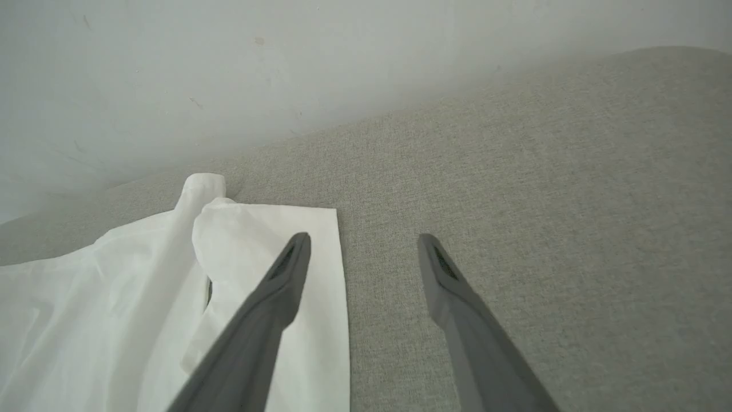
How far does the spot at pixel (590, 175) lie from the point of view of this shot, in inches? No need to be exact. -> 8 inches.
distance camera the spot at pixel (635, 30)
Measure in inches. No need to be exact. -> 13 inches.
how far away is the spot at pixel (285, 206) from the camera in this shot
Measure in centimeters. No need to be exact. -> 25 centimeters.
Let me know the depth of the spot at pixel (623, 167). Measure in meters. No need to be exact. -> 0.21 meters.
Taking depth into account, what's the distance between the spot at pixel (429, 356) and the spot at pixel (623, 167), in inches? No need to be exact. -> 8 inches.
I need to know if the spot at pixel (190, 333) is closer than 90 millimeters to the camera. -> No.
